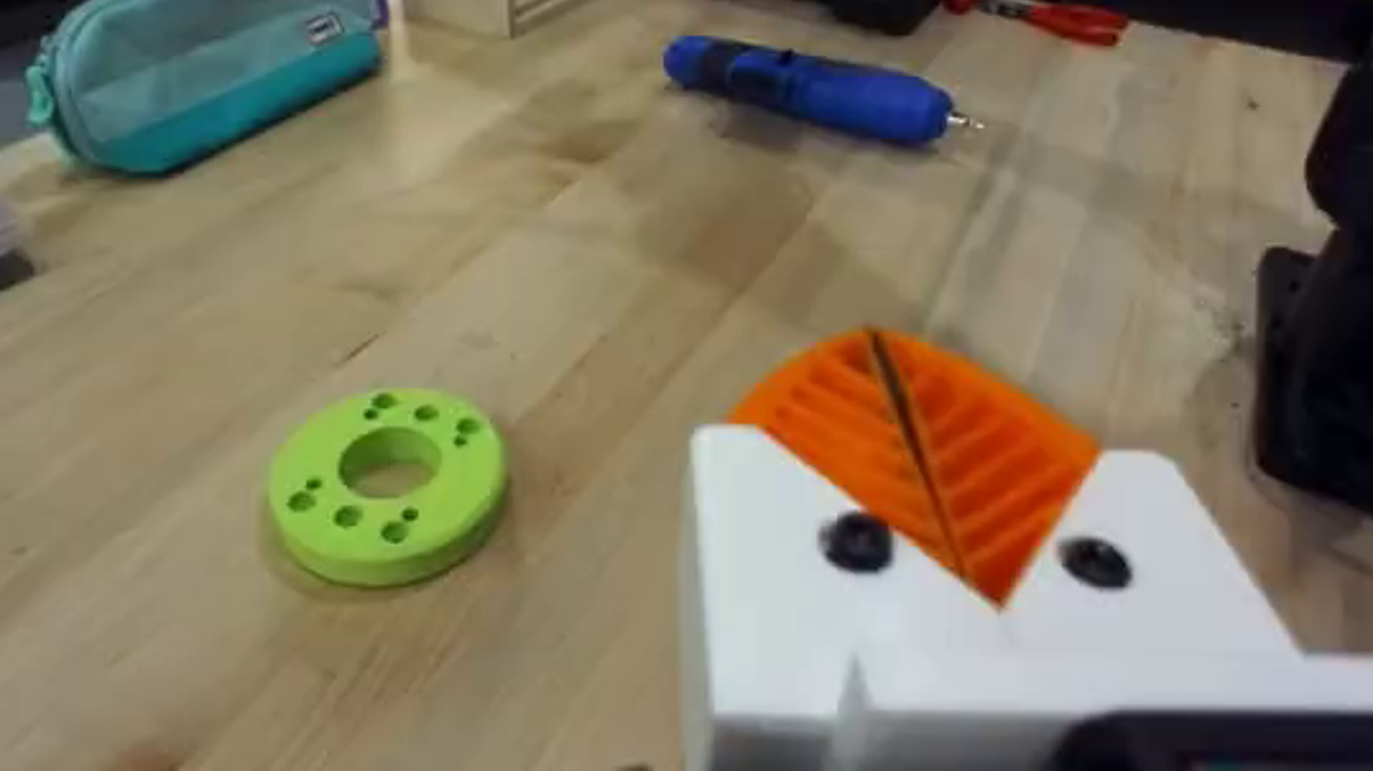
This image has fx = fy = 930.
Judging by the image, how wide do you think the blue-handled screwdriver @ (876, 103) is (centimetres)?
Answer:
4.3 cm.
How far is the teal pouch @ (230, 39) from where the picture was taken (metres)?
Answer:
0.591 m.
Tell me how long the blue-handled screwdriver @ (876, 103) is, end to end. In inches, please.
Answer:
9.0 in.
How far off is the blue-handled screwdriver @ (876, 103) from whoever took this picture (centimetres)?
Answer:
61.6 cm.
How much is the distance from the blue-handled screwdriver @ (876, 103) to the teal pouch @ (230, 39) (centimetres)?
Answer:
41.9 cm.
